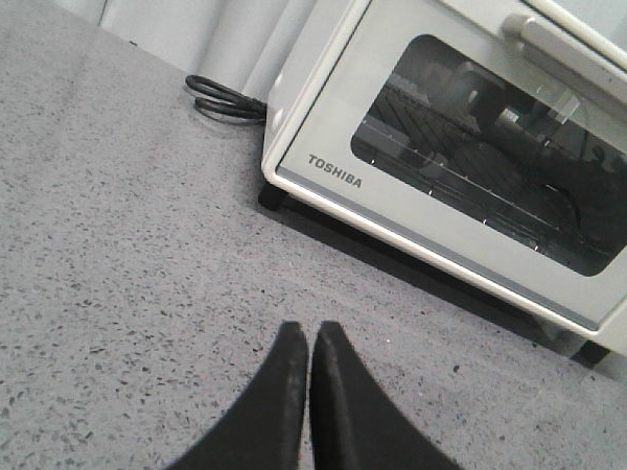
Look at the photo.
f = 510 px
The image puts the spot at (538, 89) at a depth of 0.324 metres.
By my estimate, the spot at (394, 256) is 0.410 metres from the camera.
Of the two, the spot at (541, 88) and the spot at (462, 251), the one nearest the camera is the spot at (541, 88).
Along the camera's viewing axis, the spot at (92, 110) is 0.366 metres out.
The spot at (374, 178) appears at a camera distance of 0.349 metres.
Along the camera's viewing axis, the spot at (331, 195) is 0.350 metres out.
